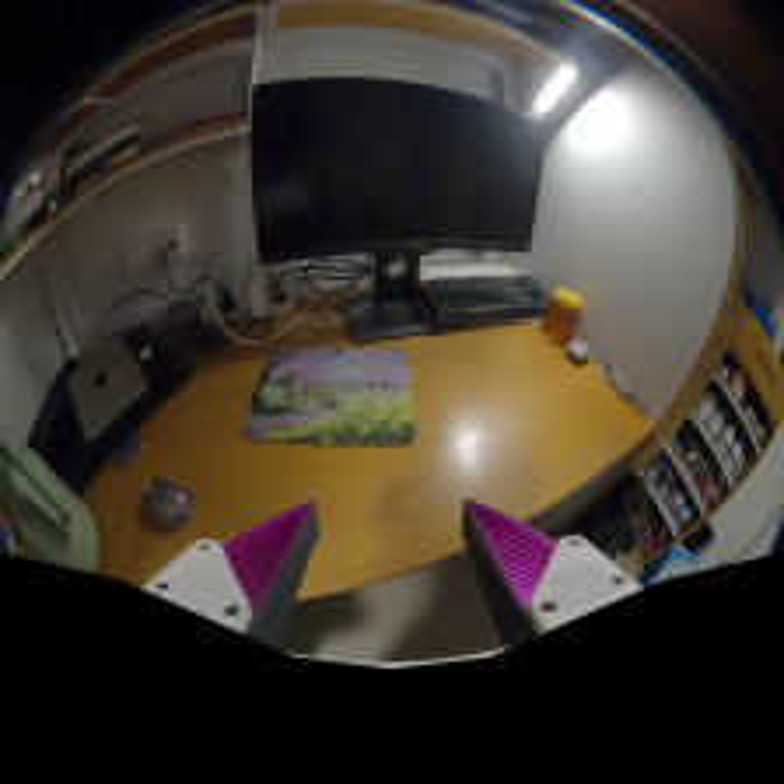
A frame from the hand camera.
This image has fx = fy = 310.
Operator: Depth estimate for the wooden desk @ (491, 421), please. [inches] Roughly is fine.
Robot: about 19 inches
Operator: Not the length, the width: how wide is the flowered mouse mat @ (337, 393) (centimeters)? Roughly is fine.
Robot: about 26 centimeters
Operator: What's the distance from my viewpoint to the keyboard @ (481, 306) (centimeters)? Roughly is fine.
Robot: about 64 centimeters
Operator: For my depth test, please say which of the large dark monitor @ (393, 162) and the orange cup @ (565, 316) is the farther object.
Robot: the orange cup
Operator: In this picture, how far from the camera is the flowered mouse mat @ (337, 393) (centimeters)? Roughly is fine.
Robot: about 49 centimeters
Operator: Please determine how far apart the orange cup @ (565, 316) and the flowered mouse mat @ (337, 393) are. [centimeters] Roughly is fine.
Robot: about 53 centimeters
